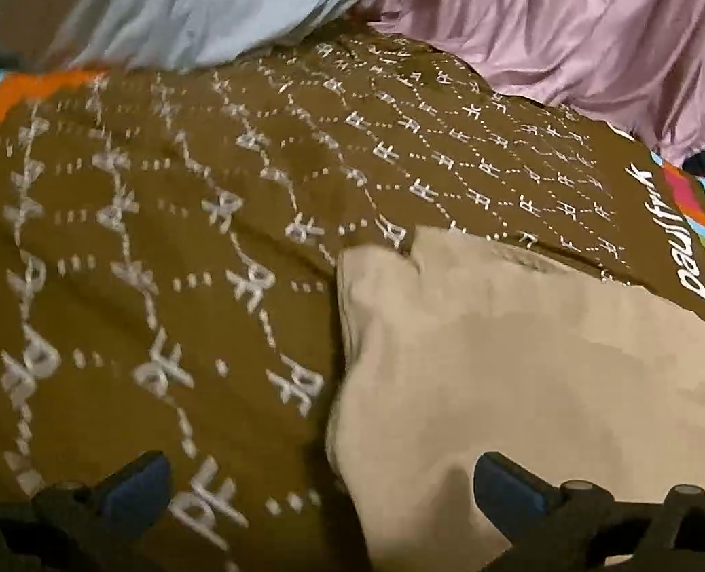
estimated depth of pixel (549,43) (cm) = 91
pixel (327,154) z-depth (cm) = 46
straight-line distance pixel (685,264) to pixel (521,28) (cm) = 62
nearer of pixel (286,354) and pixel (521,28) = pixel (286,354)
